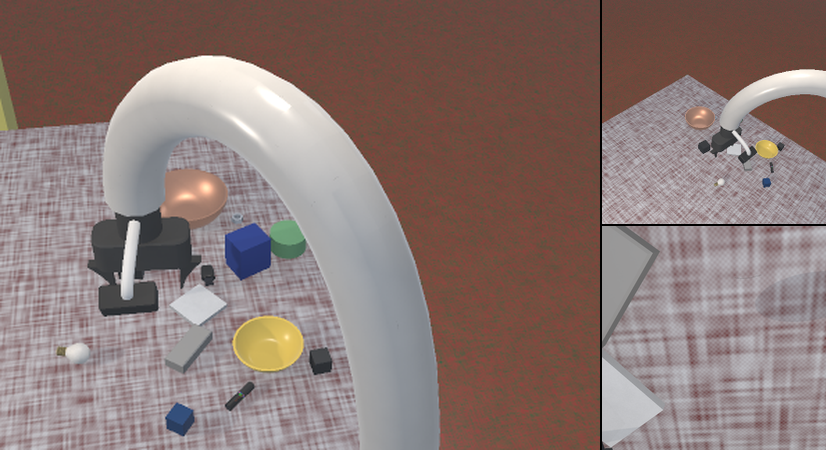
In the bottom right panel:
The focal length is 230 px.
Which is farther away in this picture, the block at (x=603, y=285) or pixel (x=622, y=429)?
Pixel (x=622, y=429).
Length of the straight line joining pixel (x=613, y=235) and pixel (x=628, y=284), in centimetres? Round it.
Approximately 2 cm.
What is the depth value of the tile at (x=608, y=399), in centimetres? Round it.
Approximately 15 cm.
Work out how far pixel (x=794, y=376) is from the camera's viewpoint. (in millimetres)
Approximately 147 mm.
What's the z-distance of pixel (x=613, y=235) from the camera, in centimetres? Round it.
Approximately 10 cm.
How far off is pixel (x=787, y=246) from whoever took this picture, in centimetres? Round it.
Approximately 12 cm.
